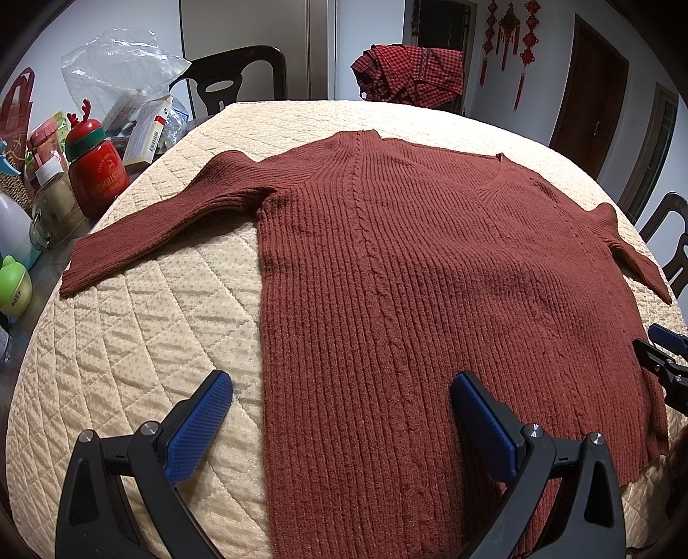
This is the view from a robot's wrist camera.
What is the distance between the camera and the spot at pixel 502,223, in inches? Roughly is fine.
7 inches from the camera.
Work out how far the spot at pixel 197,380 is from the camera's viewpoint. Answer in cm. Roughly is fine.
Around 12 centimeters.
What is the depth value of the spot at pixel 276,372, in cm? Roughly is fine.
Looks like 12 centimeters.
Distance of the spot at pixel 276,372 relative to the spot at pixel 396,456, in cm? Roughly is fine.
I'd say 7 centimeters.
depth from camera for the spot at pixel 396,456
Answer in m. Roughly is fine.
0.09 meters, roughly.
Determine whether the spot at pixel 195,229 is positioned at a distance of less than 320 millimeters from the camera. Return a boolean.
True
